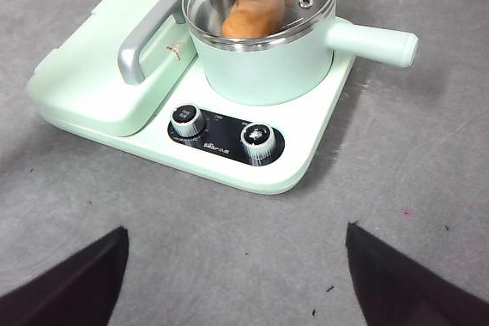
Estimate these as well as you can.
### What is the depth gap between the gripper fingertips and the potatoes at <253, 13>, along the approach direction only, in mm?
306 mm

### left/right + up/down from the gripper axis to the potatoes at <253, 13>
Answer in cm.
1.6 cm to the right / 5.5 cm up

